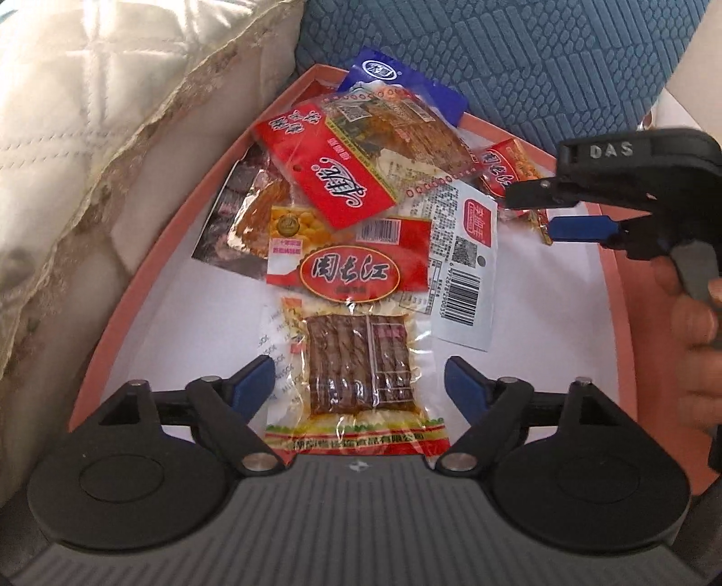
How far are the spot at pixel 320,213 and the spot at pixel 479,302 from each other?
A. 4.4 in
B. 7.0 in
A
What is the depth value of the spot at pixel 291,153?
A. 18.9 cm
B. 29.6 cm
A
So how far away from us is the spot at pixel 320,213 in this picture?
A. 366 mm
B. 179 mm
B
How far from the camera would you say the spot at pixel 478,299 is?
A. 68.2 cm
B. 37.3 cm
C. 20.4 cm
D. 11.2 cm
C
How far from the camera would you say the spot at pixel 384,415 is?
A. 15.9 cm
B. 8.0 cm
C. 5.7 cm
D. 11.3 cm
A
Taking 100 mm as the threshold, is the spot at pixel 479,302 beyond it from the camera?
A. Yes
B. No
A
